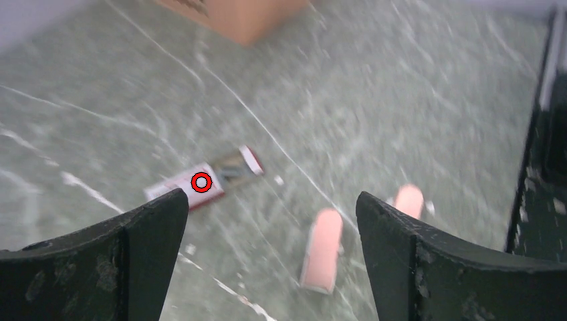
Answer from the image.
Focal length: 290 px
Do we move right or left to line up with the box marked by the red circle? left
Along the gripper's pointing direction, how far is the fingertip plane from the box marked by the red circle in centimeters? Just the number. 9.1
